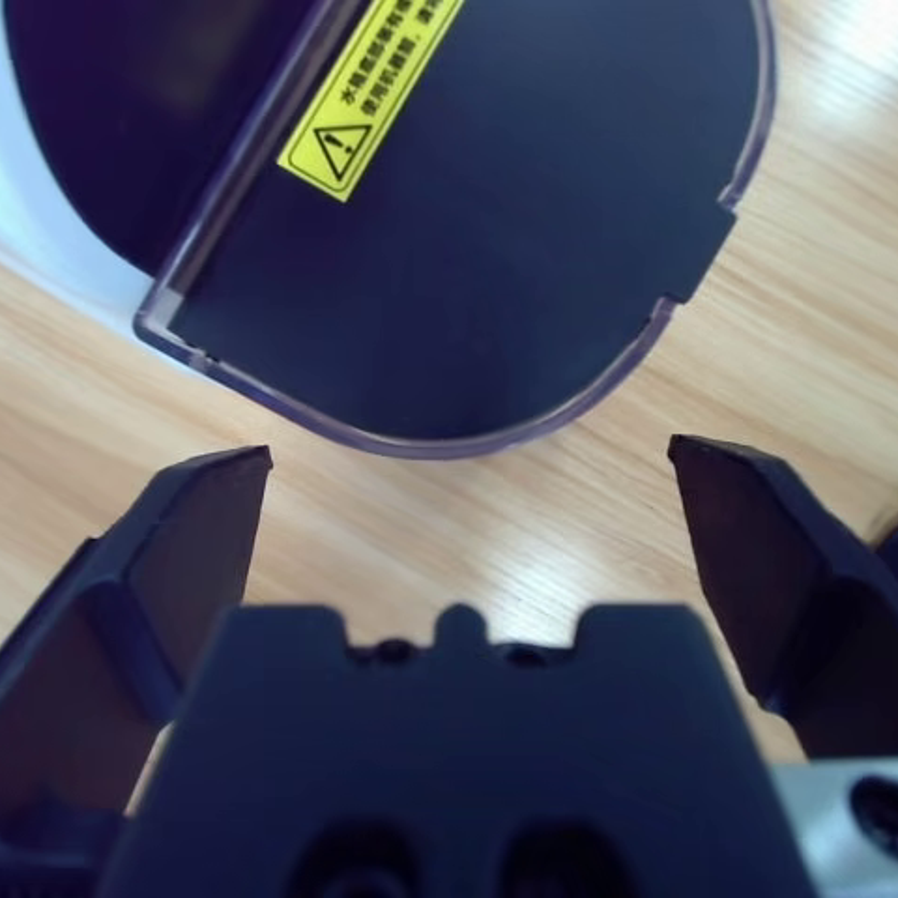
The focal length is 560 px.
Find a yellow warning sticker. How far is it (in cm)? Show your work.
Location: (333, 144)
Edges: (338, 64), (404, 102)
Apparent size = √((404 − 338)² + (102 − 64)²) = 76 px
True size ≈ 1.2 cm
Distance = focal length × true size ÷ apparent size = 560 × 1.2 ÷ 76 = 8.8 cm
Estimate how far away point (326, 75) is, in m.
0.08
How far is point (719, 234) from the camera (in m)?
0.08
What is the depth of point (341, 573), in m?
0.26
